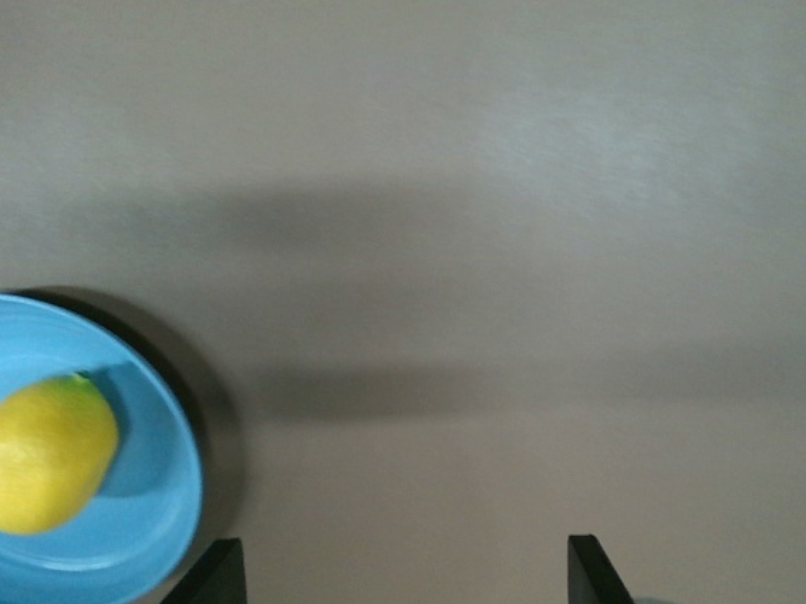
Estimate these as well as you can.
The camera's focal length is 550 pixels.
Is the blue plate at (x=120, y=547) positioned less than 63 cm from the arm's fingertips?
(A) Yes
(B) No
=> A
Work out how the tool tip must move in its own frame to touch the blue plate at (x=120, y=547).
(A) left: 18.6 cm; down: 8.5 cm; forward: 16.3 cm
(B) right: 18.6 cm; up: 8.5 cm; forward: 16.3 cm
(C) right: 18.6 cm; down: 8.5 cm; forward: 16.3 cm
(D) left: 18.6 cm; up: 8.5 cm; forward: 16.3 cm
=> A
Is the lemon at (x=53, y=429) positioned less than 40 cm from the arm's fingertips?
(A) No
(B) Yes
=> B
